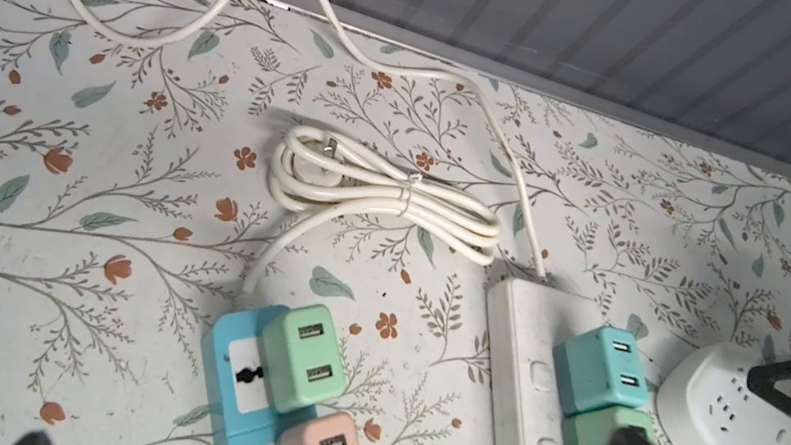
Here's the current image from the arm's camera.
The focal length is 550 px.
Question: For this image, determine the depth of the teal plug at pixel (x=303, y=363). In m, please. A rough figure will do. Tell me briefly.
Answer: Around 0.26 m.

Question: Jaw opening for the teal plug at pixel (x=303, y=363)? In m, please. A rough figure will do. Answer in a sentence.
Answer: It's about 0.04 m across.

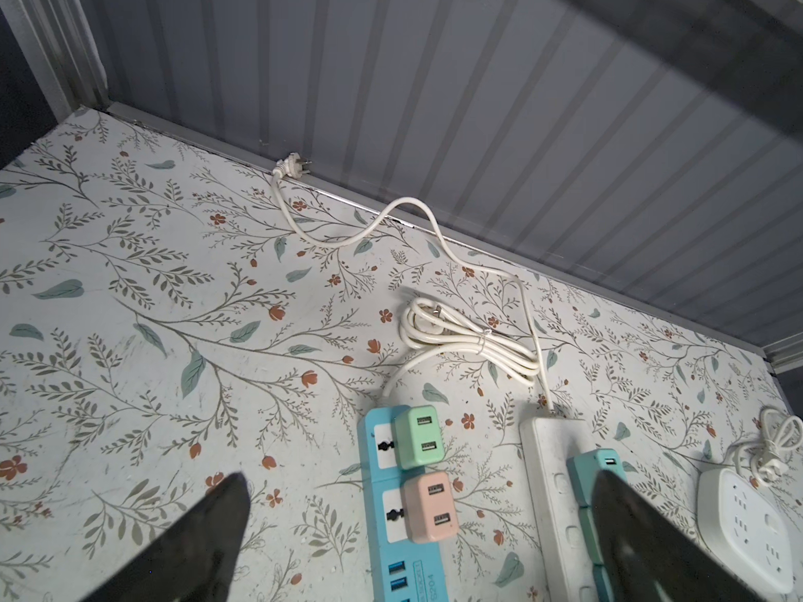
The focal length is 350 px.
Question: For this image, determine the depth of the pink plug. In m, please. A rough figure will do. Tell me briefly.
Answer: Around 0.25 m.

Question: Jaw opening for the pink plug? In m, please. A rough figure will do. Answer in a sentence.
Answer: It's about 0.04 m across.

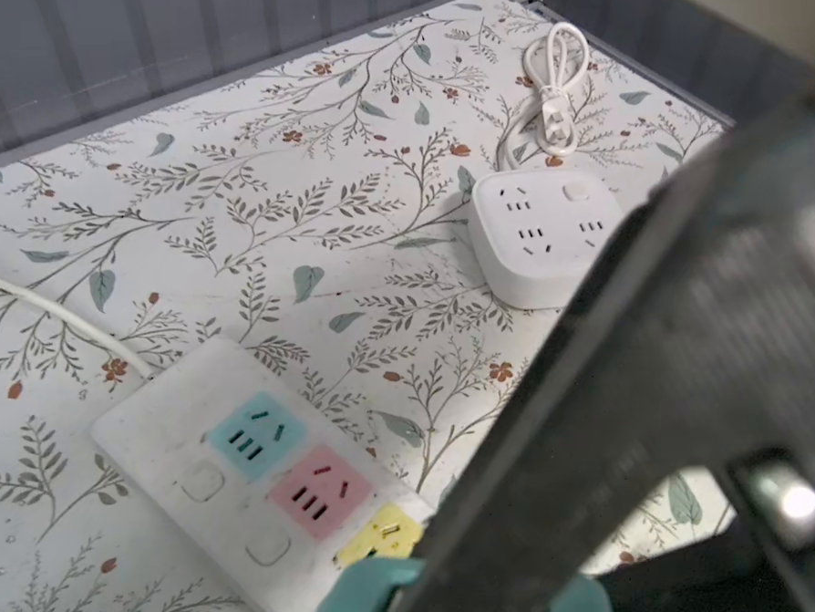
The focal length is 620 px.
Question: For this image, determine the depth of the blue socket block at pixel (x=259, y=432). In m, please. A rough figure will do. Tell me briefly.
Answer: Around 0.29 m.

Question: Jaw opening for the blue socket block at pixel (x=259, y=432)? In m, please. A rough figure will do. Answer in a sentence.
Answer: It's about 0.03 m across.

